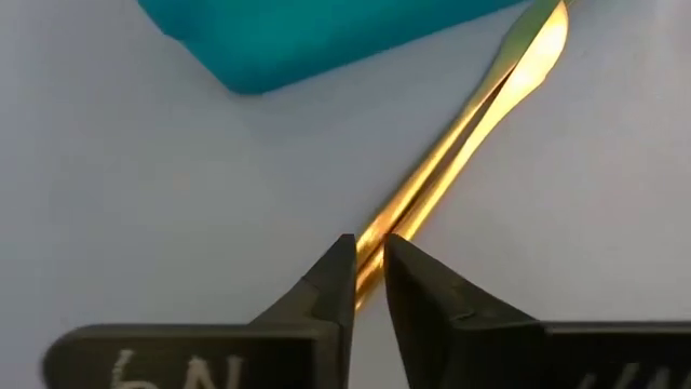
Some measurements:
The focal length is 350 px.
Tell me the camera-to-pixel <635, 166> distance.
around 14.4 centimetres
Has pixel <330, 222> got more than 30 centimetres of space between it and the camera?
no
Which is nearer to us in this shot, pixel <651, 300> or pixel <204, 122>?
pixel <651, 300>
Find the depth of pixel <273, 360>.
around 3.4 centimetres
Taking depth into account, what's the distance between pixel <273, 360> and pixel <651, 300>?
around 15.8 centimetres
